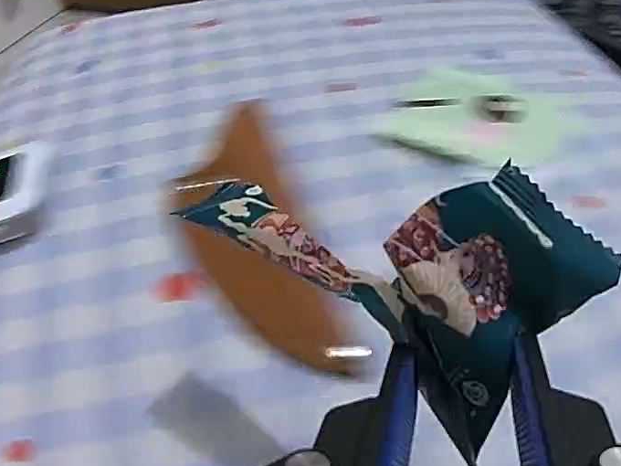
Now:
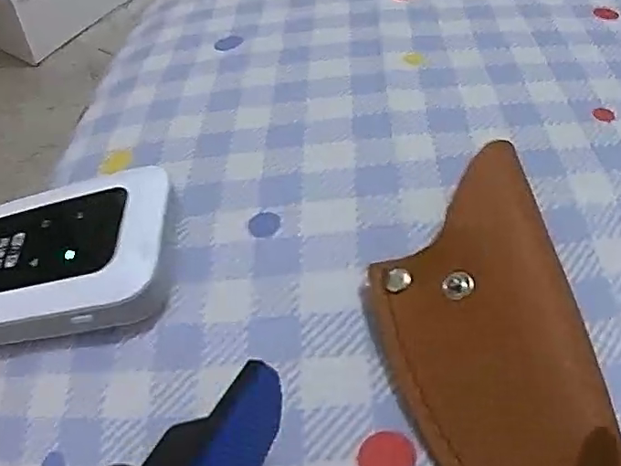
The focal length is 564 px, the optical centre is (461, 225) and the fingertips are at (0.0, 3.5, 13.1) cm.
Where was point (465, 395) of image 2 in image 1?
[221, 243]
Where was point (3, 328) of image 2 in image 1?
out of view
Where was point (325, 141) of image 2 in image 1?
[149, 122]
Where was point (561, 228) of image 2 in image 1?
[299, 155]
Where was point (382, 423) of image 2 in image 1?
[174, 269]
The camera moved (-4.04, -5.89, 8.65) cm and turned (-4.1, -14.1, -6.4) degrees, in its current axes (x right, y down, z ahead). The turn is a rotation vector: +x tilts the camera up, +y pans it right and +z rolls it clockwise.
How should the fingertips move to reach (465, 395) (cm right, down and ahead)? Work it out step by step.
Same point in image 1: (221, 243)
Lens distortion: large, but it has little effect on this depth
Corrected for the turn = (221, 243) rotated by (4.1, 14.1, 6.4) degrees = (373, 185)
Parallax in y = 185 - 395 = -210 px
Pixels from centre = 185 - 225 = -40 px
Depth = (focal length · move down - pixels from centre · move ahead) / parallax = (564 · (-5.89) - (-40) · 8.65) / (-210) = (-3321.96 - (-346)) / (-210) = -2975.96 / (-210) = 14.2 cm
Right of the camera ≈ 0.1 cm
Down from the camera ≈ 4.4 cm
From the fingertips = (right, down, depth) - fingertips = (0.1, 4.4, 14.2) - (0.0, 3.5, 13.1) = (0.1, 0.9, 1.1) cm
If I closed now, would that point be between the fingertips? maybe
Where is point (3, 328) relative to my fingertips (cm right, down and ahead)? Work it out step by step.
Same point in image 1: out of view, so can't triangulate
Depth ≈ 13.2 cm
Right of the camera ≈ -14.5 cm
Down from the camera ≈ 3.3 cm
From the fingertips = (right, down, depth) - fingertips = (-14.5, 3.3, 13.2) - (0.0, 3.5, 13.1) = (-14.5, -0.2, 0.1) cm
If I closed now, would that point be between the fingertips? no
